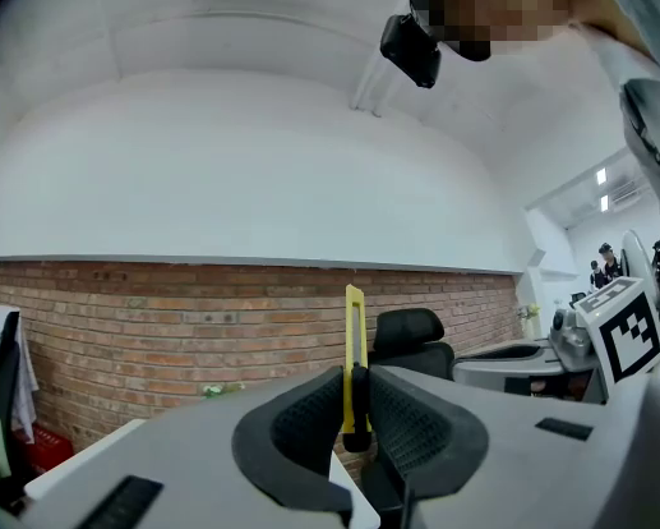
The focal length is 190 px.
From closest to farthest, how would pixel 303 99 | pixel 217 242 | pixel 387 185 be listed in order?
1. pixel 217 242
2. pixel 387 185
3. pixel 303 99

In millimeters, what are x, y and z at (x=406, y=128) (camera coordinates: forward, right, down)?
(1527, 687, -1306)

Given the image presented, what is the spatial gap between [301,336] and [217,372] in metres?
0.413

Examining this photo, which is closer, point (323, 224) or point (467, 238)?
point (323, 224)

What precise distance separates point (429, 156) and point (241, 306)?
1.822 metres

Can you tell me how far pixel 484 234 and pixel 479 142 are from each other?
1727 mm

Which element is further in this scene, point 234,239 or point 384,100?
point 384,100

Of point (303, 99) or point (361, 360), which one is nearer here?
point (361, 360)

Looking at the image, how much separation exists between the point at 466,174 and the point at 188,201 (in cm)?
225.9

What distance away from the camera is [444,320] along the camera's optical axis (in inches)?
43.23

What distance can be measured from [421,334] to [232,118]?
1.671 metres

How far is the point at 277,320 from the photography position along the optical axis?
2.844 ft

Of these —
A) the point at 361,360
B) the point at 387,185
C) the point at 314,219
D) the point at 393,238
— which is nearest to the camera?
the point at 361,360

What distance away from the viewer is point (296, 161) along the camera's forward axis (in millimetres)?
1010

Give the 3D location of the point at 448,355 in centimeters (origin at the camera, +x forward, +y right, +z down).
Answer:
(82.4, 61.2, 47.9)

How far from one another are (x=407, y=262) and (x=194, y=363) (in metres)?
1.145

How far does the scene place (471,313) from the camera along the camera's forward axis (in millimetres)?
1176

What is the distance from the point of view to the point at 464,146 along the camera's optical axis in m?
1.849

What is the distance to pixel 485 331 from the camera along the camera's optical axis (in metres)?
1.163

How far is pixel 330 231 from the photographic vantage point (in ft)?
2.990

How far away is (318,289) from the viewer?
96.6 cm

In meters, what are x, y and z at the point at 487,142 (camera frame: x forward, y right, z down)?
(1.889, 2.090, -1.735)

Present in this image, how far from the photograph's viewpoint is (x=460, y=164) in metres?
1.613
